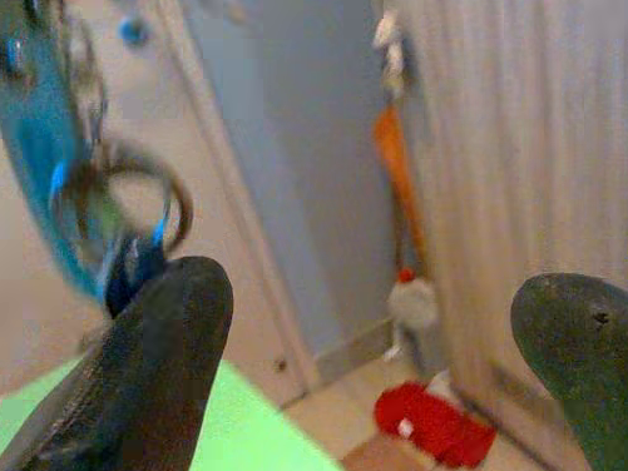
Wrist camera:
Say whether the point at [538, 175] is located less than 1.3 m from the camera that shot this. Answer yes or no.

Yes.

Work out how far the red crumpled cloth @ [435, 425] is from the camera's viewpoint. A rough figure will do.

1.00 m.

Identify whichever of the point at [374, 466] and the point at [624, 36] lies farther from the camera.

The point at [374, 466].

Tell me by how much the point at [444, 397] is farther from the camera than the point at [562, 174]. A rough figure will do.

0.50 m.

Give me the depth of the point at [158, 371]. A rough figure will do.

0.07 m.

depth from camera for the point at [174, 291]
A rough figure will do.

0.09 m.

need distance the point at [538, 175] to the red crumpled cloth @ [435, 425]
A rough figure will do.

0.62 m.

